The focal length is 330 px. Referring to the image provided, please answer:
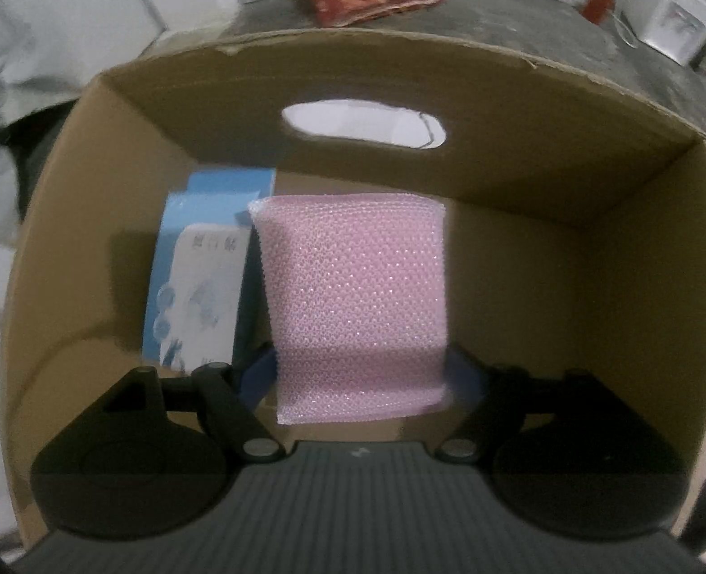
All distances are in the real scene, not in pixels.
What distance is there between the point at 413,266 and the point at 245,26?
1.155m

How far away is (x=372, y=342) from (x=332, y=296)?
0.080 feet

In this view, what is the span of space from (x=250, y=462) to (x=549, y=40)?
132.9 cm

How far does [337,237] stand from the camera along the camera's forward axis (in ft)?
0.439

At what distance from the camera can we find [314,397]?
0.436ft

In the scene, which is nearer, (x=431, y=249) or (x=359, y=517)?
(x=359, y=517)

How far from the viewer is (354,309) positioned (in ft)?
0.441

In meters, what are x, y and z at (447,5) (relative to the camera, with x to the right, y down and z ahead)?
(0.339, -1.006, 0.854)

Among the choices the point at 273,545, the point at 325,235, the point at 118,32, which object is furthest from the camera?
the point at 118,32

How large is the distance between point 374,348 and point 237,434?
79mm

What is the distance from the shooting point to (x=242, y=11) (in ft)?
2.608

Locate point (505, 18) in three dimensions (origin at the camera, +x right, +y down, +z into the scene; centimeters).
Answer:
(54.3, -94.6, 81.2)

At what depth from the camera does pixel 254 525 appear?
40mm

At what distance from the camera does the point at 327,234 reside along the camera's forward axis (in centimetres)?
13.3

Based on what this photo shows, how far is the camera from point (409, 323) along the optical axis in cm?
13.4

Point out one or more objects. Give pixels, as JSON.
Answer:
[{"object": "blue packet", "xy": [197, 279]}, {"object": "cardboard box", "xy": [579, 309]}]

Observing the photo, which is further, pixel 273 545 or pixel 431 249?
pixel 431 249

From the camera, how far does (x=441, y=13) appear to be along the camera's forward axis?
0.846 metres
